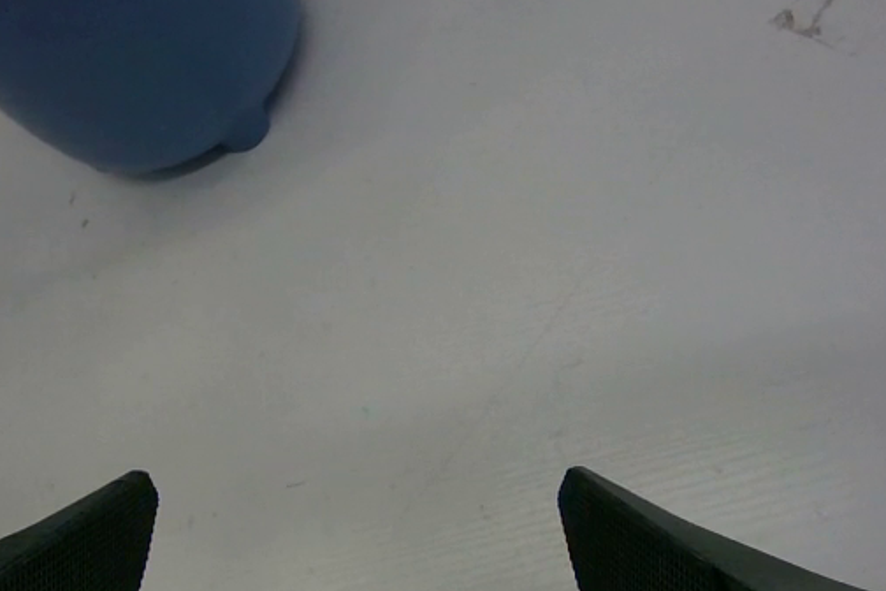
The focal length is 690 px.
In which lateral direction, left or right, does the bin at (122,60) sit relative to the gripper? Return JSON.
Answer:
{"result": "left"}
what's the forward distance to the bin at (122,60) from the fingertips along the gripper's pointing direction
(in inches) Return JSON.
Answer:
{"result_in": 10.6}
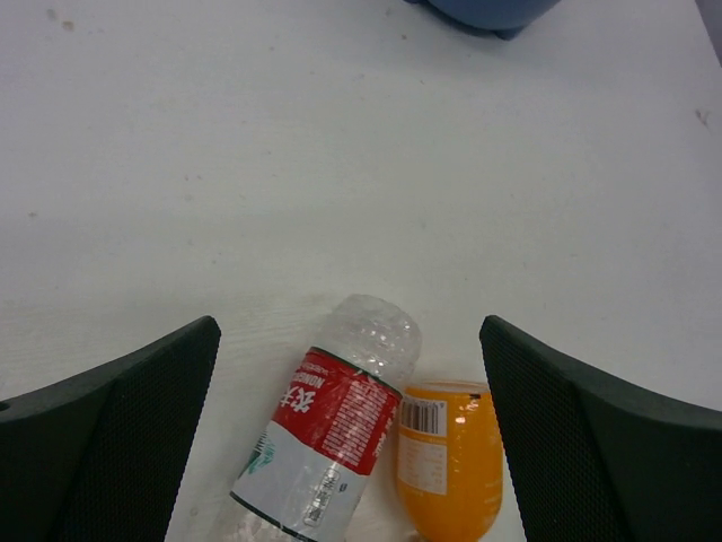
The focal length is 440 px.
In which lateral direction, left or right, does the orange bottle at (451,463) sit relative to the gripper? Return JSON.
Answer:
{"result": "right"}
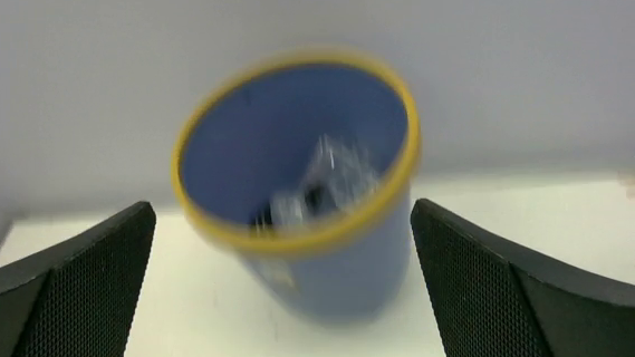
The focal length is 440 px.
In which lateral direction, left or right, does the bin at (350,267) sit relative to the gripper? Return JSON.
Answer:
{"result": "right"}
